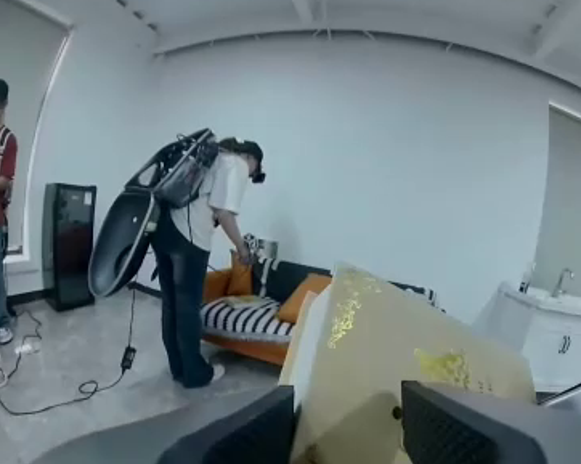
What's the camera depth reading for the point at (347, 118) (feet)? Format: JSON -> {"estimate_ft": 6.0}
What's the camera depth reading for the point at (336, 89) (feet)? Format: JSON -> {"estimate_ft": 6.1}
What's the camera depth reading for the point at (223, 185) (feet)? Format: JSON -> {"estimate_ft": 3.9}
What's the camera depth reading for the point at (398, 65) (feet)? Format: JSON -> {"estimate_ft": 5.5}
